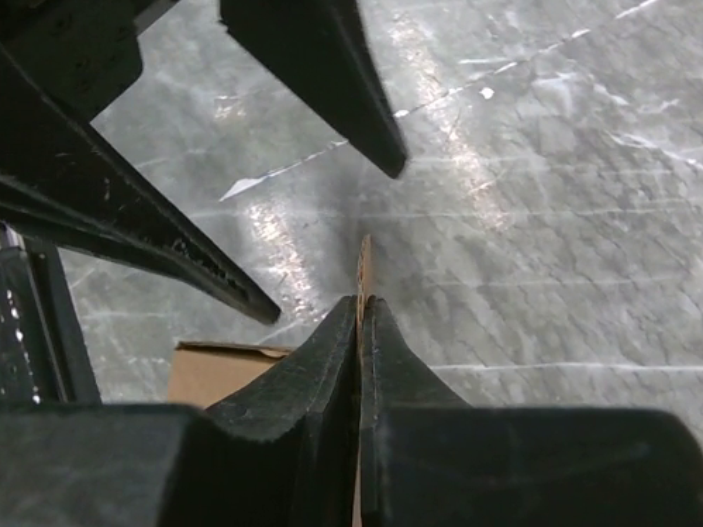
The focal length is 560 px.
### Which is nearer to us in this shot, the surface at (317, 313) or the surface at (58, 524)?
the surface at (58, 524)

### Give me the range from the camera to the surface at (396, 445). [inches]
1.3 inches

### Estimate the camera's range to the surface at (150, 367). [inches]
12.0 inches

